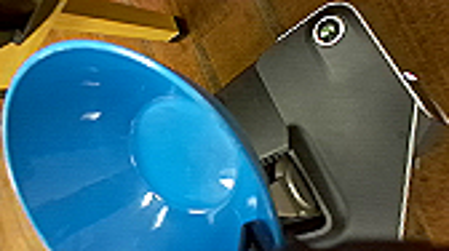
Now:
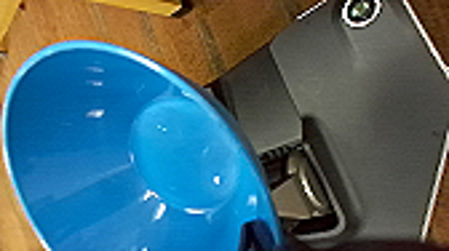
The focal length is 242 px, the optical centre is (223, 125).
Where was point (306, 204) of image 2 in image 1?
[292, 204]
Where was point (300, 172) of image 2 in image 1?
[286, 175]
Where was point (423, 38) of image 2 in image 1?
[380, 51]
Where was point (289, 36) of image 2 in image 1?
[271, 55]
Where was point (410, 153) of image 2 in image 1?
[382, 154]
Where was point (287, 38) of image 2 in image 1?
[269, 58]
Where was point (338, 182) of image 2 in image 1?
[322, 184]
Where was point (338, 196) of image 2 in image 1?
[324, 197]
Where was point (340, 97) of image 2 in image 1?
[318, 107]
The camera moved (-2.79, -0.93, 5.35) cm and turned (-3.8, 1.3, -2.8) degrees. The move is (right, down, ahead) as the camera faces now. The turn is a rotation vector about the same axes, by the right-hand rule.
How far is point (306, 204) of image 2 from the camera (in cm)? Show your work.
In image 1: (292, 204)
Lens distortion: small
With the camera's turn undone = (292, 204) rotated by (3.8, -1.3, 2.8) degrees = (281, 189)
Parallax in x = 281 − 306 = -25 px
Pixels from centre = 281 − 223 = 58 px
Depth = (focal length × move right − pixels from centre × move ahead) / parallax = (242 × (-2.79) − 58 × 5.35) / (-25) = (-675.18 − 310.3) / (-25) = -985.48 / (-25) = 39.4 cm
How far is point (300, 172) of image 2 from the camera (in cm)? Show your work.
In image 1: (286, 175)
Lens distortion: small
With the camera's turn undone = (286, 175) rotated by (3.8, -1.3, 2.8) degrees = (277, 161)
Parallax in x = 277 − 300 = -23 px
Pixels from centre = 277 − 223 = 54 px
Depth = (focal length × move right − pixels from centre × move ahead) / parallax = (242 × (-2.79) − 54 × 5.35) / (-23) = (-675.18 − 288.9) / (-23) = -964.08 / (-23) = 41.9 cm
